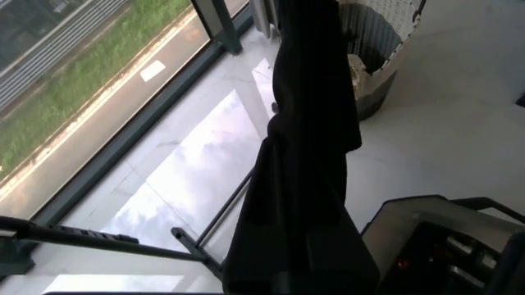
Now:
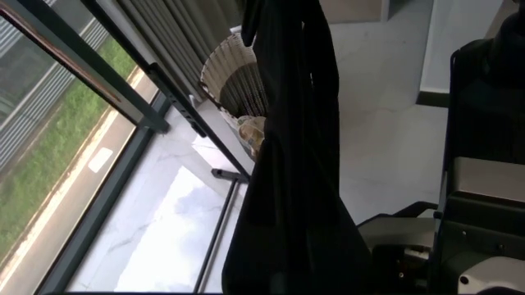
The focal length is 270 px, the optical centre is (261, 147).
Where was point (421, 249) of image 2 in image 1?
[466, 242]
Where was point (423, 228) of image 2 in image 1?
[480, 223]
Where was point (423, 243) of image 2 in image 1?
[475, 236]
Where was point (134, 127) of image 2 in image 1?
[207, 40]
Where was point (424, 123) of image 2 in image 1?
[513, 123]
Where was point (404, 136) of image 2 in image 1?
[485, 130]
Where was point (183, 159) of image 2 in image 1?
[246, 85]
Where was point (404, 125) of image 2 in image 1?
[489, 119]
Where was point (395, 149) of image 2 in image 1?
[469, 140]
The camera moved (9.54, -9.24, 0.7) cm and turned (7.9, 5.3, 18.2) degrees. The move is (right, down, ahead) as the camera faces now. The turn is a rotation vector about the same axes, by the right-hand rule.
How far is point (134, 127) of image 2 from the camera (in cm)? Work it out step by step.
Same point in image 1: (207, 40)
Lens distortion: small
Without the rotation = (207, 40) rotated by (-7.9, -5.3, -18.2) degrees = (159, 104)
Shift in x = 159 - 134 = 25 px
Pixels from centre = 159 - 261 = -102 px
Depth = (focal length · move right - pixels from centre · move ahead) / shift = (270 · 9.54 - (-102) · 0.7) / 25 = (2575.8 - (-71.4)) / 25 = 2647.2 / 25 = 105.9 cm
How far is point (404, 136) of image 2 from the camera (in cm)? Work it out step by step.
Same point in image 1: (485, 130)
Lens distortion: small
Without the rotation = (485, 130) rotated by (-7.9, -5.3, -18.2) degrees = (434, 107)
Shift in x = 434 - 404 = 30 px
Pixels from centre = 434 - 261 = 173 px
Depth = (focal length · move right - pixels from centre · move ahead) / shift = (270 · 9.54 - 173 · 0.7) / 30 = (2575.8 - 121.1) / 30 = 2454.7 / 30 = 81.8 cm
